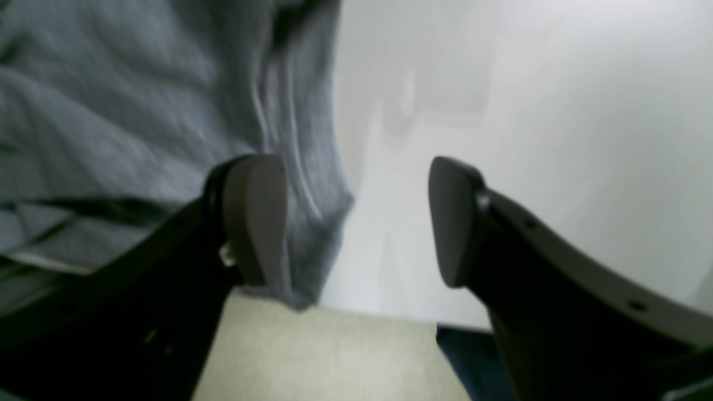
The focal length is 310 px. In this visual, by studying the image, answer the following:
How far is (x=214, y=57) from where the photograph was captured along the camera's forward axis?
0.526 feet

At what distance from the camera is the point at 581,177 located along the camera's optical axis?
0.179m

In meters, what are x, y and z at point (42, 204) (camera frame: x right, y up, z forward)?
(-0.191, -0.002, 0.181)

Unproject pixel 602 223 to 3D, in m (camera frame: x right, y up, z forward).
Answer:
(0.150, -0.014, 0.186)

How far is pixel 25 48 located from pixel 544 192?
298 millimetres

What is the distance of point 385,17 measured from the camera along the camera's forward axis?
0.162m

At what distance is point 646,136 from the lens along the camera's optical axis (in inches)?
6.73

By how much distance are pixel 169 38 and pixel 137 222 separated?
0.354ft

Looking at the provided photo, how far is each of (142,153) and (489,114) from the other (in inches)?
7.81

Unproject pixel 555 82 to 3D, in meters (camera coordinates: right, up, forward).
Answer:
(0.108, 0.065, 0.166)

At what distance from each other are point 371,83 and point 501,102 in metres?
0.073

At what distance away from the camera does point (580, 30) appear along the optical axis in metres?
0.160

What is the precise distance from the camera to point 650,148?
17.3 centimetres

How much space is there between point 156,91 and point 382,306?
18.7cm

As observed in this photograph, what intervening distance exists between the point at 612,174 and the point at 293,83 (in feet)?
0.629

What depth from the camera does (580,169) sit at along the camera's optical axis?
0.583ft

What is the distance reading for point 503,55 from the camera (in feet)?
0.536

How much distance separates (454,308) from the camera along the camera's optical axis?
207mm
